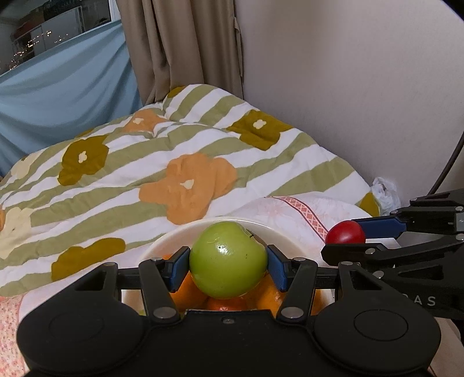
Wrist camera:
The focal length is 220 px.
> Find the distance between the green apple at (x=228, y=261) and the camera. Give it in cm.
The green apple at (x=228, y=261) sits 12.4cm from the camera.
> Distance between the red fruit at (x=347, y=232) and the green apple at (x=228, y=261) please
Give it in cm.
Straight-line distance, the red fruit at (x=347, y=232) to the green apple at (x=228, y=261): 10.0cm.
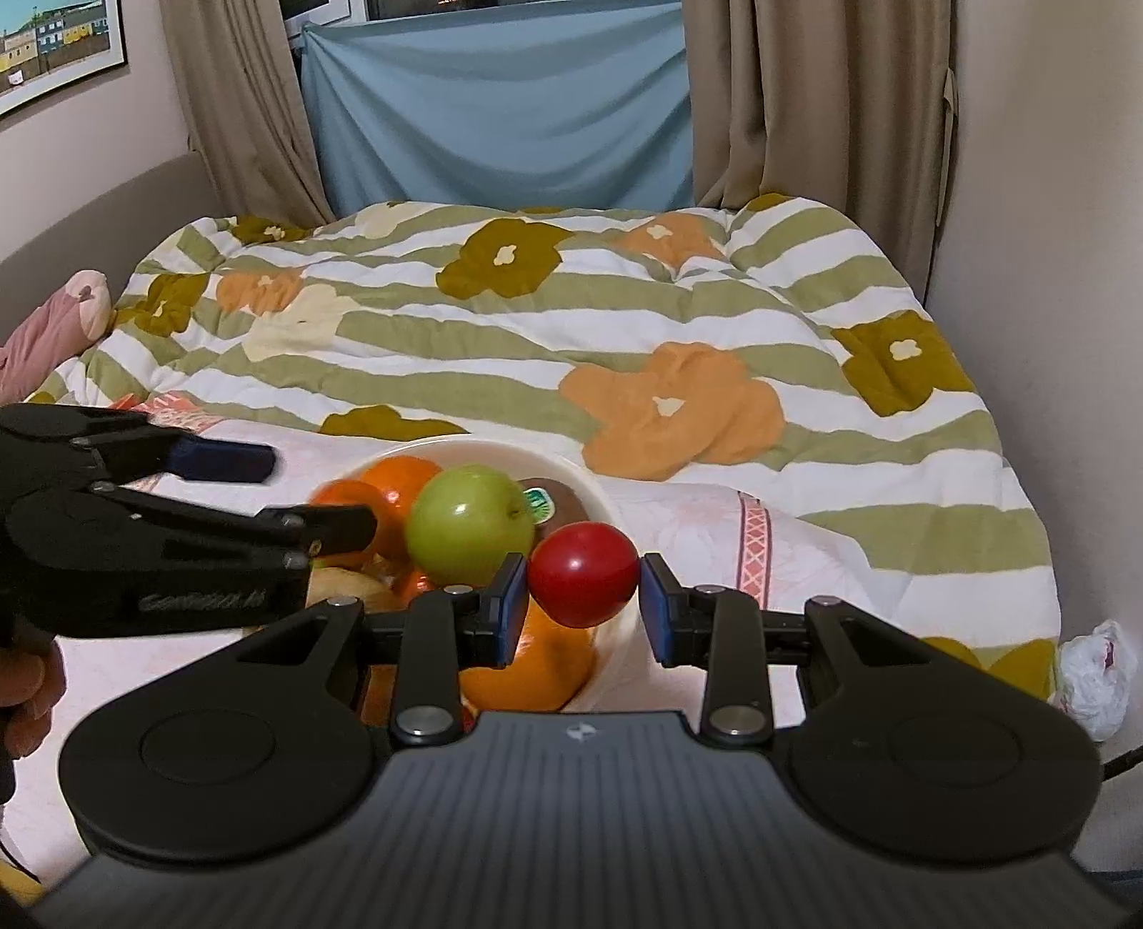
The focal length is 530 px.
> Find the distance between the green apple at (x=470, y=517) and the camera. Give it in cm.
The green apple at (x=470, y=517) sits 20.8cm from the camera.
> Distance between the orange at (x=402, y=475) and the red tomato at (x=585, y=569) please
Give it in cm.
Straight-line distance, the orange at (x=402, y=475) to the red tomato at (x=585, y=569): 15.9cm.
